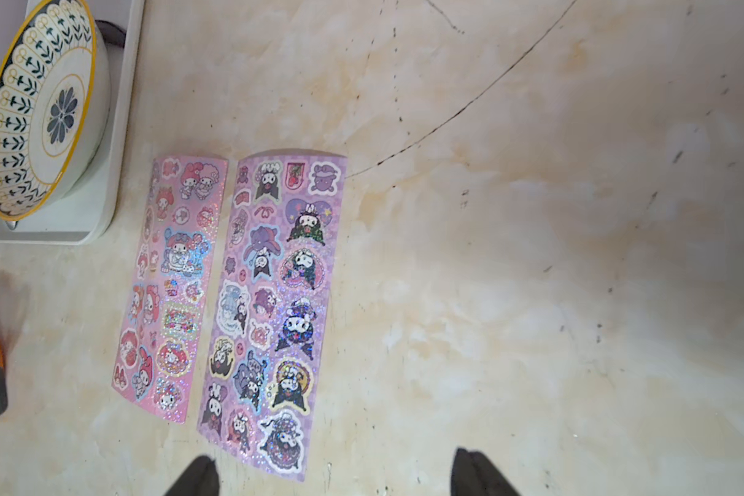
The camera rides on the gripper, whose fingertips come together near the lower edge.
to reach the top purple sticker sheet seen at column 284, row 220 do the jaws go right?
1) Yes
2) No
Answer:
2
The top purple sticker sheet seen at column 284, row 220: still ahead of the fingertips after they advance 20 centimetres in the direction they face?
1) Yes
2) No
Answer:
2
